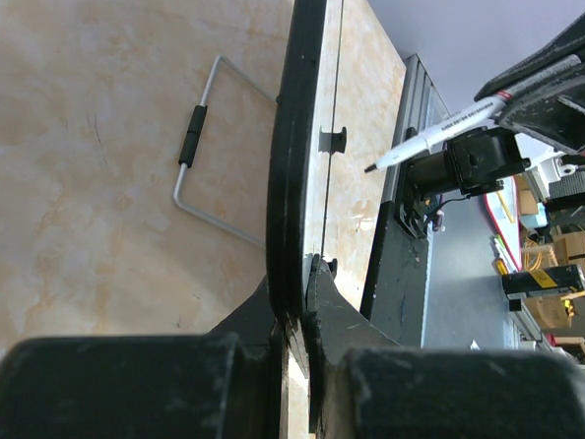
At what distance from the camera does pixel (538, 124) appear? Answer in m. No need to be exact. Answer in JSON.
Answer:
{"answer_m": 0.22}
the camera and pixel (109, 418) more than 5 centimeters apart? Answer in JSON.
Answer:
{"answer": false}
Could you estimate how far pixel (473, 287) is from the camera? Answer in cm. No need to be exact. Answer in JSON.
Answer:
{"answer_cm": 70}
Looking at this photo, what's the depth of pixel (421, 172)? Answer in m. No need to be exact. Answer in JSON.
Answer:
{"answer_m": 0.56}
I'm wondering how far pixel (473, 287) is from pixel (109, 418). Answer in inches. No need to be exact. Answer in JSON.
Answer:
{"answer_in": 30}
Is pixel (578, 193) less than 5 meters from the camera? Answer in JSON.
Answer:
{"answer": true}
